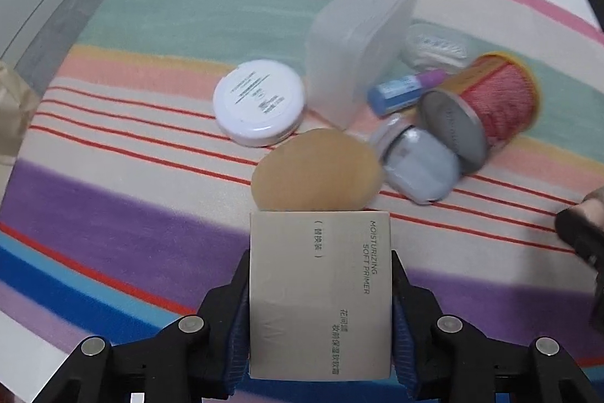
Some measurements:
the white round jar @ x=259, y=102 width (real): 0.056 m
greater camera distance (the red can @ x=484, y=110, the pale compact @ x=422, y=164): The pale compact
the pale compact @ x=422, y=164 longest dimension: 0.057 m
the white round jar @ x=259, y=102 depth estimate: 0.194 m
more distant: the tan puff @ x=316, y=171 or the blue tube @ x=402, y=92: The blue tube
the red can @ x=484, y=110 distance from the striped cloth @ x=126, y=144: 0.217 m
